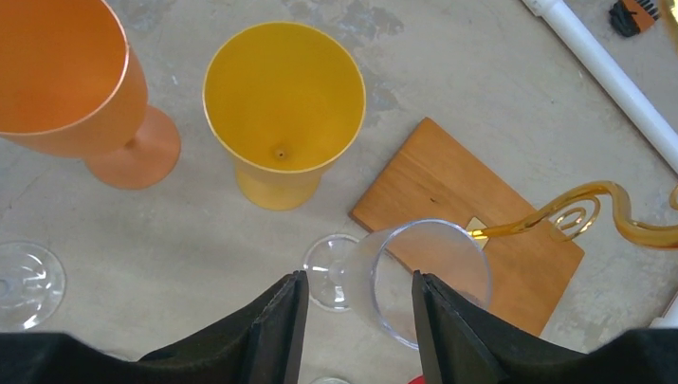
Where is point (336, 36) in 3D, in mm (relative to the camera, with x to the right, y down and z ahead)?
(-2, -152, 406)

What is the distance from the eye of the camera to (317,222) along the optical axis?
37.3 cm

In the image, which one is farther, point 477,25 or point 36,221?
point 477,25

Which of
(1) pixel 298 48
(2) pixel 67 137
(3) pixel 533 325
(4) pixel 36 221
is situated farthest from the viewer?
(3) pixel 533 325

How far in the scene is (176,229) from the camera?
351 mm

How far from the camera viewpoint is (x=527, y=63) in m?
0.44

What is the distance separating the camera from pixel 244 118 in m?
0.26

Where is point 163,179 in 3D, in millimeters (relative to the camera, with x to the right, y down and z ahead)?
(-147, -10, 356)

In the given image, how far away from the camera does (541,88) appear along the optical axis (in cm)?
44.1

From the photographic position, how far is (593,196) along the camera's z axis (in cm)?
25.7

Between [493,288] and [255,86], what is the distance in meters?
0.27

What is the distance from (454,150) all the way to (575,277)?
0.19 m

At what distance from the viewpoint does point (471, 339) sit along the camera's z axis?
0.251 ft

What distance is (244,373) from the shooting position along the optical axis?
0.07 metres

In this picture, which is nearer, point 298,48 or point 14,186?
point 298,48

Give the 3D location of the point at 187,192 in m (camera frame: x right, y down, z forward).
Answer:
(-0.128, 0.001, 0.357)

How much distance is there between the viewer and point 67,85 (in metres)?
0.27

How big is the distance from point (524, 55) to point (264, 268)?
357 millimetres

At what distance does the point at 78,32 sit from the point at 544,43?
1.449 ft

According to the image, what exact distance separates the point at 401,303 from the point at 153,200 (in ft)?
0.76

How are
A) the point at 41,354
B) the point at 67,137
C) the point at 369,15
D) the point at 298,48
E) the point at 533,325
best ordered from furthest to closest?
1. the point at 369,15
2. the point at 533,325
3. the point at 298,48
4. the point at 67,137
5. the point at 41,354

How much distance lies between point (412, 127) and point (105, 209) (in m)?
0.28

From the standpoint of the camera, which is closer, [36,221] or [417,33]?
[36,221]
